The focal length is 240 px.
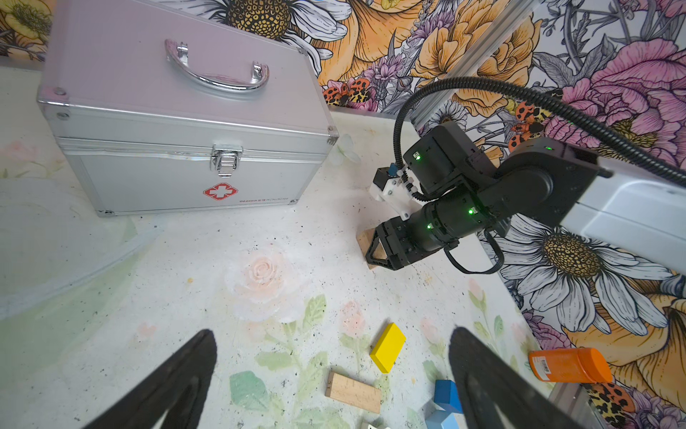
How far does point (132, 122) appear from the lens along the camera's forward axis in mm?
196

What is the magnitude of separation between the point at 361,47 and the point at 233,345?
0.561 meters

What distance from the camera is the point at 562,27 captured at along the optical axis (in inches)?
20.54

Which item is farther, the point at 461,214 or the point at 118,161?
the point at 461,214

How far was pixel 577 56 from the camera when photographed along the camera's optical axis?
50.9 cm

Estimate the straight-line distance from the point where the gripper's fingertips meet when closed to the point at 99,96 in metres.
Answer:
0.237

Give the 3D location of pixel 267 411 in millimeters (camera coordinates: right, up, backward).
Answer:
(-76, -215, -271)

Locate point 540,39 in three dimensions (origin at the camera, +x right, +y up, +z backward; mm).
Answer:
(474, 358, -552)

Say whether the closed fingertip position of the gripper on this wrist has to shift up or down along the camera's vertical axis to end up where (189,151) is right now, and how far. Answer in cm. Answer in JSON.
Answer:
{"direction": "up", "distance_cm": 10.2}

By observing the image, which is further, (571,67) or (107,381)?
(571,67)

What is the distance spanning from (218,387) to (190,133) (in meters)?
0.249

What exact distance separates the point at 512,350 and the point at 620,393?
0.834 feet

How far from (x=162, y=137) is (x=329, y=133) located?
16.8cm

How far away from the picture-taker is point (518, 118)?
1.993 feet

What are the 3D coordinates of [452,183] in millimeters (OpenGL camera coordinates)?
(135, 25, -277)

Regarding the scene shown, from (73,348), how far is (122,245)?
0.098 meters

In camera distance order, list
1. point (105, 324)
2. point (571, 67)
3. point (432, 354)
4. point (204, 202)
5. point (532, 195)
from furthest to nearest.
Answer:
point (571, 67) > point (432, 354) > point (204, 202) > point (105, 324) > point (532, 195)

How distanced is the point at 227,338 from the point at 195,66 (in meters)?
0.279

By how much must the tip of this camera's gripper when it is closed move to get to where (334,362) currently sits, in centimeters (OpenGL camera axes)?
(0.1, -14.8, -23.5)

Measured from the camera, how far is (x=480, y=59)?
651mm

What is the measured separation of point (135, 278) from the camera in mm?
271

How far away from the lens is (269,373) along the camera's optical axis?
0.945 feet

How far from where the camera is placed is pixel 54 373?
0.214 metres

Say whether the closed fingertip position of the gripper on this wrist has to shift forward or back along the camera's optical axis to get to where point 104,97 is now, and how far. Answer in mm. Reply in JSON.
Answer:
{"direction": "forward", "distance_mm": 91}

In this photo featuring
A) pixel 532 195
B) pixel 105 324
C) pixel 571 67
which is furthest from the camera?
pixel 571 67

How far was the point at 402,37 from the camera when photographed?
0.540 metres
